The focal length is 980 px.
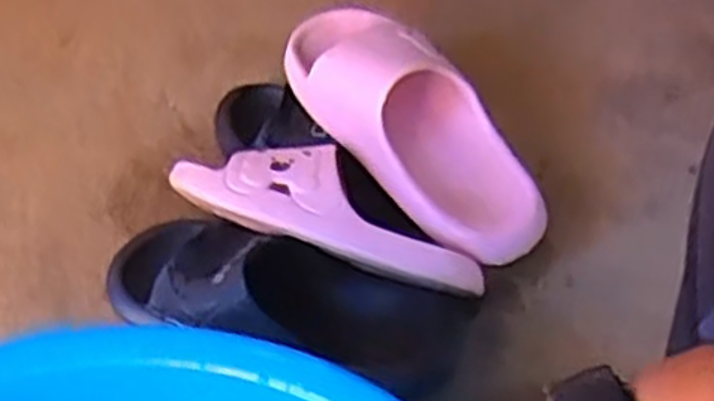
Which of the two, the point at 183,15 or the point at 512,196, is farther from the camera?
the point at 183,15

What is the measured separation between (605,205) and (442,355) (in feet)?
0.714

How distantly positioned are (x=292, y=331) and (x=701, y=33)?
0.515 meters

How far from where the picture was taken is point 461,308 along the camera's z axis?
71.4cm

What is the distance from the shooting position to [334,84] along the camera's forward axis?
72.7cm

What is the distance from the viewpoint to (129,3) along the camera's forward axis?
0.986 meters

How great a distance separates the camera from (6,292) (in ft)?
2.493

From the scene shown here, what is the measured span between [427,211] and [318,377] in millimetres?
223

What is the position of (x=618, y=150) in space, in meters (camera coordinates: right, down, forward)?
(0.225, -0.043, 0.851)

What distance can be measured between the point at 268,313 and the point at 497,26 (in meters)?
0.406

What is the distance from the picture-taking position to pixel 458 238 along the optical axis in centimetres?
69.9

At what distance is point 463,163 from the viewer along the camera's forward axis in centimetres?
70.7

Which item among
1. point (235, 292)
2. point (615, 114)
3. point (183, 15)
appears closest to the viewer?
point (235, 292)

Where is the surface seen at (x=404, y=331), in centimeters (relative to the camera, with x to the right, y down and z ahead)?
(3.5, 9.5, 70.6)

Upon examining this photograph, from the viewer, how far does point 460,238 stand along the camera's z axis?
698mm

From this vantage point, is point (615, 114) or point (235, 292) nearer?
point (235, 292)

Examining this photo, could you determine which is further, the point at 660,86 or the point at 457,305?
the point at 660,86

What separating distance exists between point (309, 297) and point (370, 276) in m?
0.049

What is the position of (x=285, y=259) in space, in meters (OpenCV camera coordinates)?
(-0.051, 0.042, 0.695)

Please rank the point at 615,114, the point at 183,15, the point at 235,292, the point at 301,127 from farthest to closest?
the point at 183,15 → the point at 615,114 → the point at 301,127 → the point at 235,292

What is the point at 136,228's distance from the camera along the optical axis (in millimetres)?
801

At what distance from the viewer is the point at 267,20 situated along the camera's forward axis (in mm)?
956

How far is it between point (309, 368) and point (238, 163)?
9.23 inches
